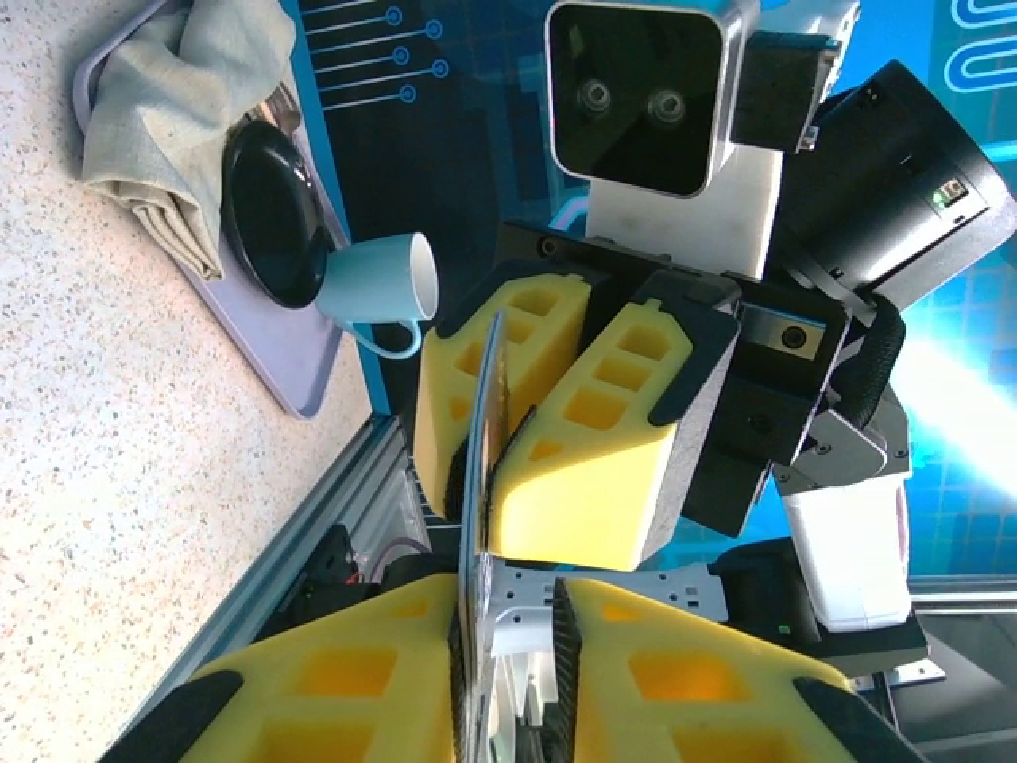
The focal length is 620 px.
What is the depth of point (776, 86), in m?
0.130
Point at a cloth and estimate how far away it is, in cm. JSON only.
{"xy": [196, 67], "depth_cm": 37.3}
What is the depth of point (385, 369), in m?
0.771
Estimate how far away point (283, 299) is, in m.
0.499
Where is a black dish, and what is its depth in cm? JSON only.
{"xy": [277, 237], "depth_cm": 50.7}
